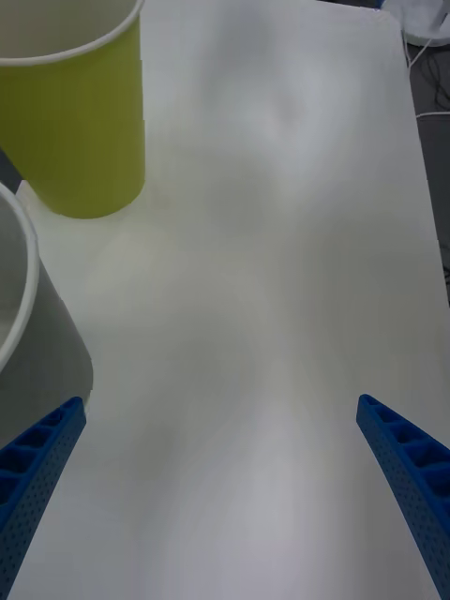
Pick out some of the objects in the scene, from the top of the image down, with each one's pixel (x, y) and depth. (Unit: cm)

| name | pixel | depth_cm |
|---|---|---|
| yellow-green paper cup | [71, 123] | 35.4 |
| gray paper cup | [45, 362] | 25.6 |

